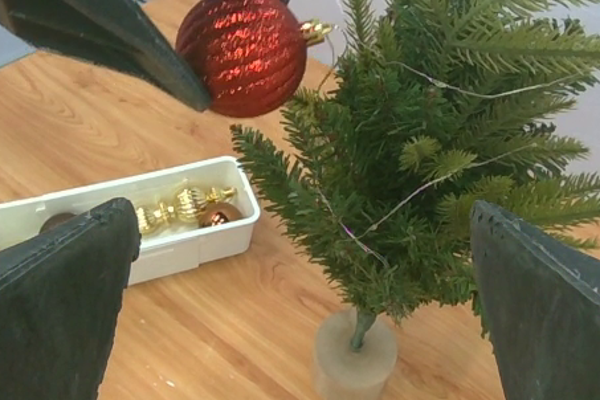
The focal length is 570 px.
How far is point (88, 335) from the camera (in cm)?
11.8
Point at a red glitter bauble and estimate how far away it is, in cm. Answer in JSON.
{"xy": [240, 39], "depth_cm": 23.1}
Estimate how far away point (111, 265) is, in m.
0.130
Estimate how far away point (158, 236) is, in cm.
61.5
